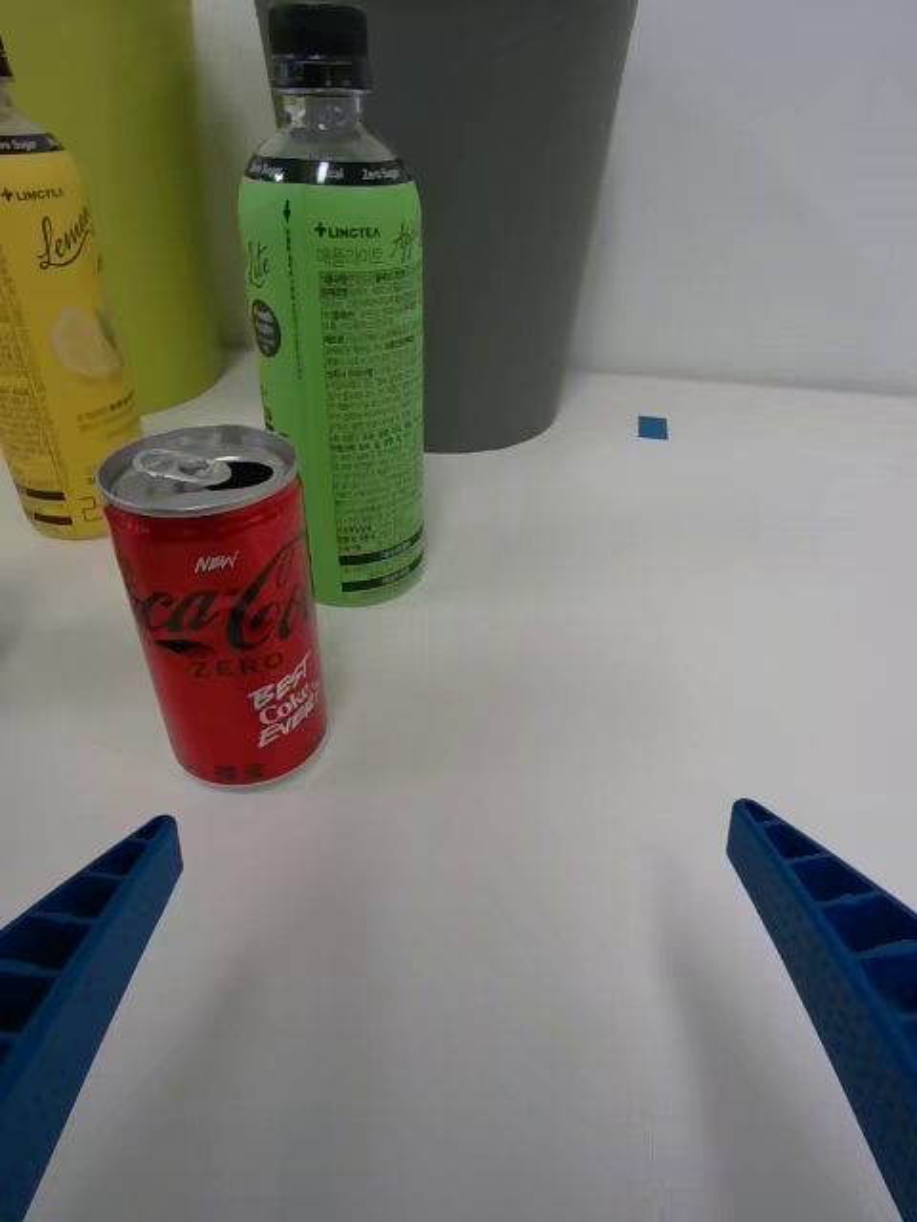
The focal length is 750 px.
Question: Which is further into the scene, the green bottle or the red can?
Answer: the green bottle

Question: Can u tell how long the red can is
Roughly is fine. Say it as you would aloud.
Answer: eleven centimetres

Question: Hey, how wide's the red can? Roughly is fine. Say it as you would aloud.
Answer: five centimetres

